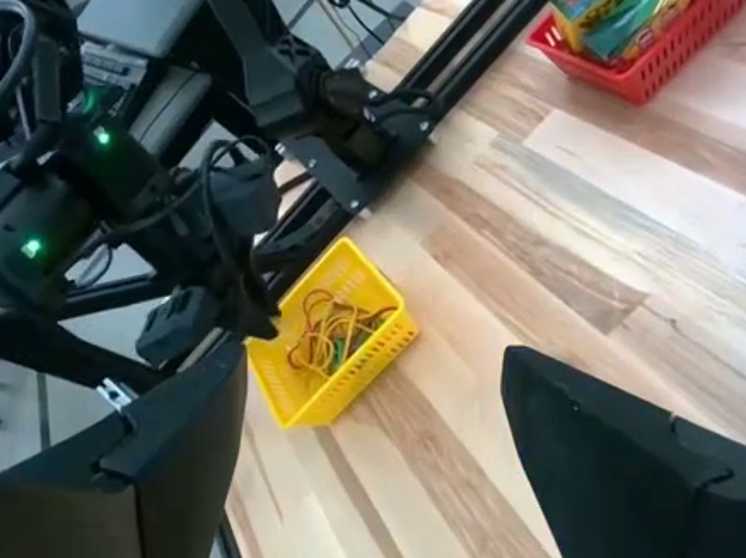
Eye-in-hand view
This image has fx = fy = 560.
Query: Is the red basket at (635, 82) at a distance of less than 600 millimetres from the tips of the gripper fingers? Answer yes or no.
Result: Yes.
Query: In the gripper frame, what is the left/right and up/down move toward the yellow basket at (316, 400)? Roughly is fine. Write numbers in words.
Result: Left seventeen millimetres, down two hundred eight millimetres.
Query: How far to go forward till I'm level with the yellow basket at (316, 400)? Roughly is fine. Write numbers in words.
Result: Three hundred four millimetres.
